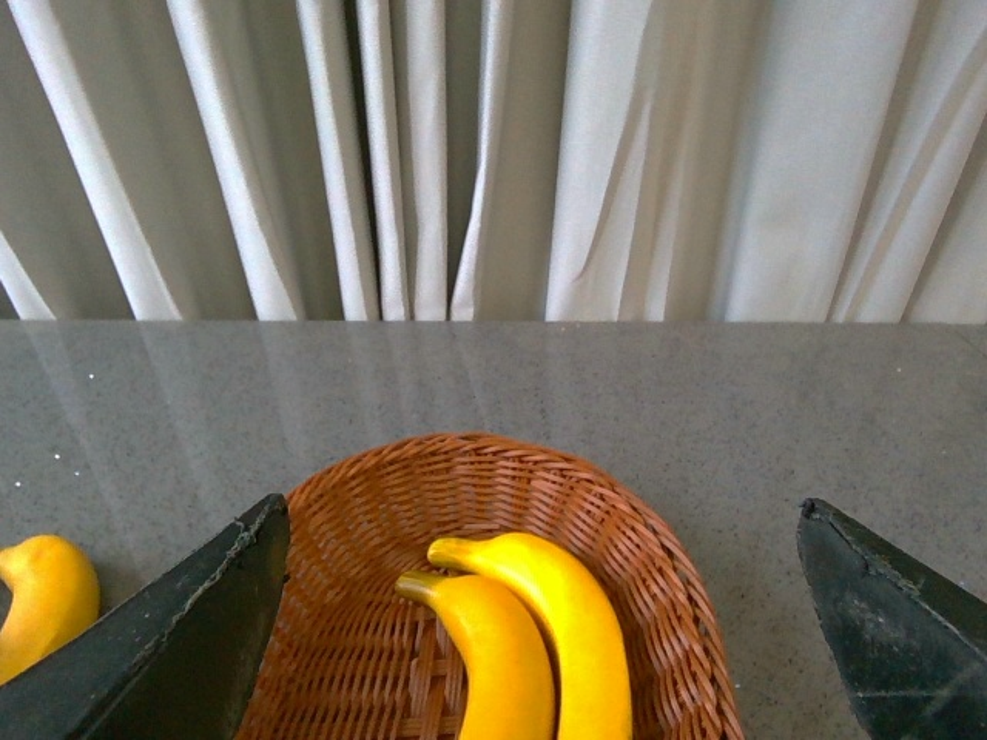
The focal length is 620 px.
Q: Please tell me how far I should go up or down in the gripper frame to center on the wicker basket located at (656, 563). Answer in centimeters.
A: down by 17 cm
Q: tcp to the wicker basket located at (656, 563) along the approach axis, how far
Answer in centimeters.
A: 15 cm
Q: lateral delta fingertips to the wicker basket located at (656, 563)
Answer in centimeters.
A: right by 7 cm
